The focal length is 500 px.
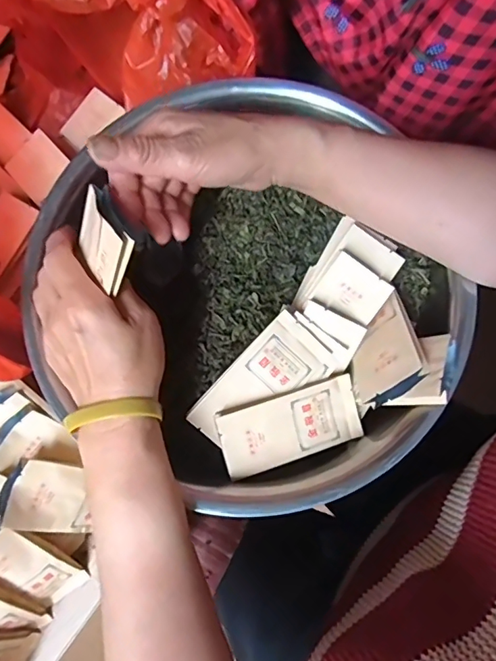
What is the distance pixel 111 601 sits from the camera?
0.30m

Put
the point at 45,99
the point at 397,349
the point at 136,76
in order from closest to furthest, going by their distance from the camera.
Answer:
the point at 397,349 < the point at 136,76 < the point at 45,99

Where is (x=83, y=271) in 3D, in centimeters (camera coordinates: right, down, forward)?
(-11.0, -3.9, 33.2)

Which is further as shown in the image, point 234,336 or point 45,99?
point 45,99

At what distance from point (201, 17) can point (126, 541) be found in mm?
407

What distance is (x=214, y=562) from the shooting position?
43.0 centimetres

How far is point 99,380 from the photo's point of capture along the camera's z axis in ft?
1.06

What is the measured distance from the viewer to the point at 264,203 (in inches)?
16.54

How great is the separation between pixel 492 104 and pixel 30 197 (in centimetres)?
43.3

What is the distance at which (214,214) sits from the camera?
1.432 feet

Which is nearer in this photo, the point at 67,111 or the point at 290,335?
the point at 290,335

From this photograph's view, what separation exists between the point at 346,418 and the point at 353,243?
13.9 centimetres

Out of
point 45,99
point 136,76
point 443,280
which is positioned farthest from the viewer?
point 45,99

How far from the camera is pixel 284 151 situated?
0.31 meters

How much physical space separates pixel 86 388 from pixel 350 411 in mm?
200

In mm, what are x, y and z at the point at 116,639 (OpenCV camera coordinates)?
(-78, 183, 295)

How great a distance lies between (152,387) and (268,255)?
160 mm

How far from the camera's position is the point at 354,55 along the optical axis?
0.46 metres

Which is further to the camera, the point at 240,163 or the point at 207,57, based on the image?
the point at 207,57

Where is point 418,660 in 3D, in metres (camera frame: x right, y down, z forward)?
(0.083, 0.160, 0.241)

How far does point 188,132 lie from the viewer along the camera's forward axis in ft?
0.98

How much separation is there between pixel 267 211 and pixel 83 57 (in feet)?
0.93

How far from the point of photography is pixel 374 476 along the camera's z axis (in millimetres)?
341
